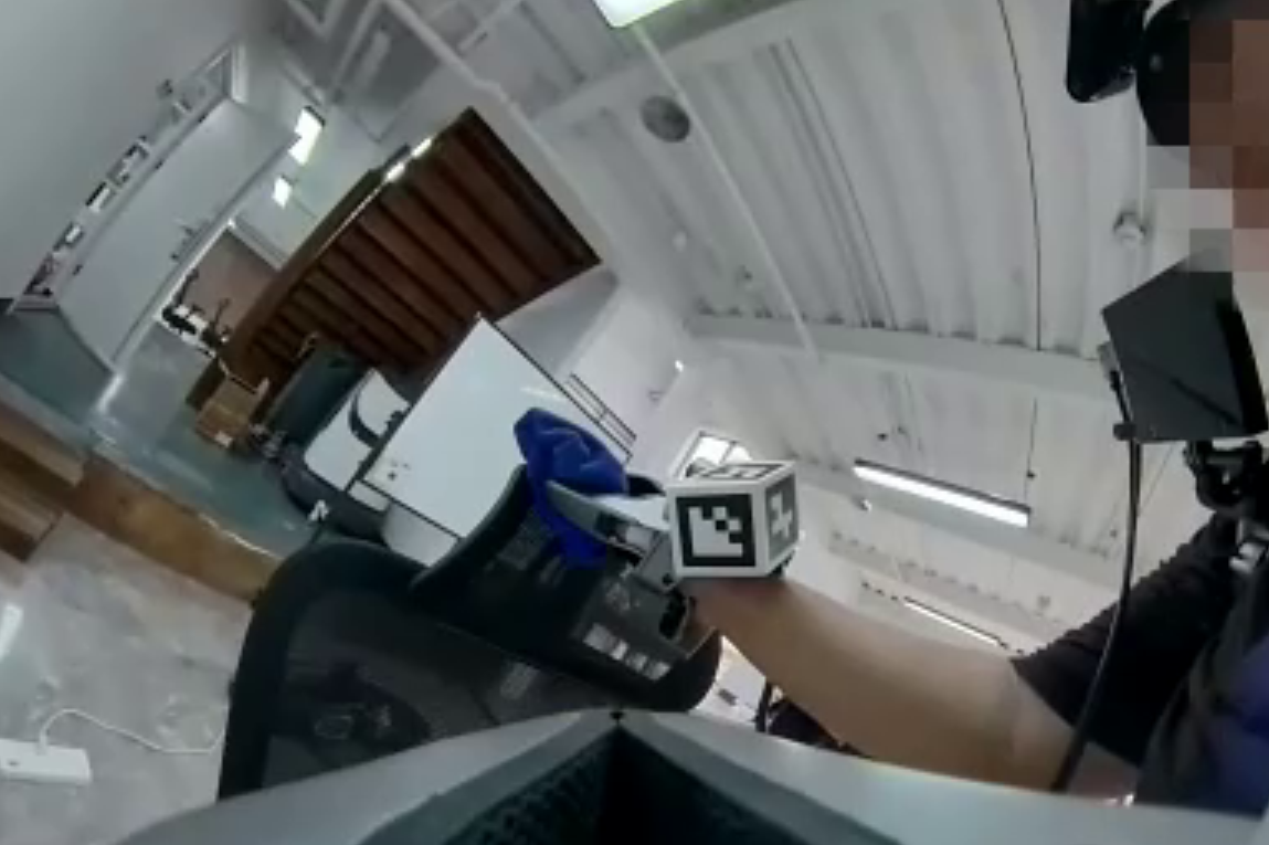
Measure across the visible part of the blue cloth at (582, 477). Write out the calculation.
Real size ≈ 7.7 cm
Endpoints: (533, 502), (616, 461)
Size in the image = √((616 − 533)² + (502 − 461)²) = 93 px
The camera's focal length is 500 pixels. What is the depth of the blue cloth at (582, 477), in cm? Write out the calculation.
Depth = focal length × real size / size in the image = 500 × 7.7 / 93 = 41.4 cm
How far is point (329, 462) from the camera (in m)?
2.97
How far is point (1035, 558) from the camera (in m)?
3.04
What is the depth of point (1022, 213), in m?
1.44
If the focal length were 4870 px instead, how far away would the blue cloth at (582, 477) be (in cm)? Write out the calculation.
Depth = focal length × real size / size in the image = 4870 × 7.7 / 93 = 403.2 cm
